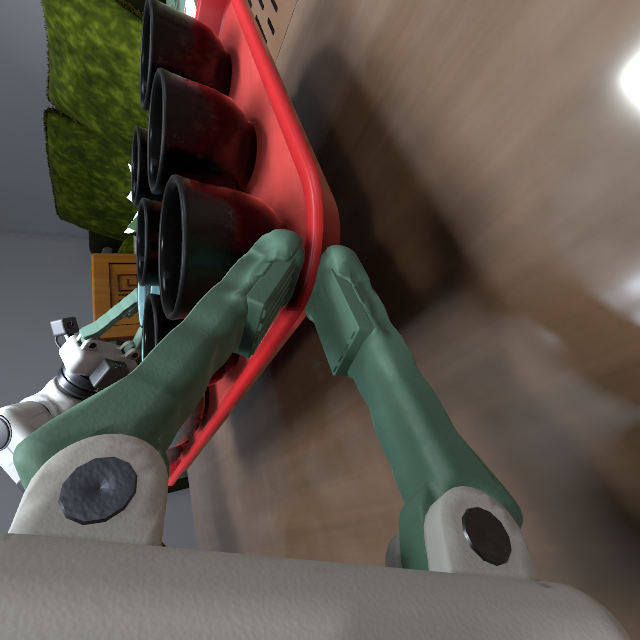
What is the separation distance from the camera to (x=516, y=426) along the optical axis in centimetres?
14.6

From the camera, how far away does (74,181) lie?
1875 millimetres

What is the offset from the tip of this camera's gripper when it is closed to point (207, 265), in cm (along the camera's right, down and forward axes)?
(-3.7, -0.2, 0.3)

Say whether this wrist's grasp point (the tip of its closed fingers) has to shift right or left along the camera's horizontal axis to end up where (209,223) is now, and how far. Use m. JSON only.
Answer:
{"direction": "left", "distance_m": 0.036}

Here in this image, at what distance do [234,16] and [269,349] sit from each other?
235 millimetres

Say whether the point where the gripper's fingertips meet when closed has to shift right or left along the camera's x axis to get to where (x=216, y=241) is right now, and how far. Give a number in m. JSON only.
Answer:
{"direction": "left", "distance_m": 0.034}

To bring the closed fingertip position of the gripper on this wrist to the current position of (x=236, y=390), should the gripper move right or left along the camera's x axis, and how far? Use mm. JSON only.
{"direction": "left", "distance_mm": 38}

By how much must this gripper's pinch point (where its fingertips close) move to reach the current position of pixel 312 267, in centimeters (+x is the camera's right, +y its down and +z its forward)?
(0.3, 0.0, -1.1)

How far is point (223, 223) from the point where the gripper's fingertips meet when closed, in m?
0.038

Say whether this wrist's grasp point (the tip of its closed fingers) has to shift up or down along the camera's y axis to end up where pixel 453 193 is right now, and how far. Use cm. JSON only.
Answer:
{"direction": "up", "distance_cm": 4.1}

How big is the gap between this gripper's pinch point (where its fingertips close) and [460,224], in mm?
82

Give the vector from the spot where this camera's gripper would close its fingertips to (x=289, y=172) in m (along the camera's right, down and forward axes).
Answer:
(-0.009, -0.052, 0.038)

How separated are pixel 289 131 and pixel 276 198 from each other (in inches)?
2.02

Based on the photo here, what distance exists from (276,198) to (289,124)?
5.1 cm

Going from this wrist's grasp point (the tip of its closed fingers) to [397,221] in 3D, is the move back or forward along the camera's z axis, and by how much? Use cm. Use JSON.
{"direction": "forward", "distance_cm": 6.7}

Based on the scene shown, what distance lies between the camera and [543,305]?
0.448ft

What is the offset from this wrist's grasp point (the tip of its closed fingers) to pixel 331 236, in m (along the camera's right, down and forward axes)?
(0.010, -0.013, 0.001)

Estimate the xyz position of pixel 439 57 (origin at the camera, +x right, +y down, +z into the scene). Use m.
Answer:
(0.058, -0.128, 0.175)

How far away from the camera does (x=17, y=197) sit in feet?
7.494

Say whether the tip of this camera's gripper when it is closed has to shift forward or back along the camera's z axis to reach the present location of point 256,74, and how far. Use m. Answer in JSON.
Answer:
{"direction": "forward", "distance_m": 0.073}
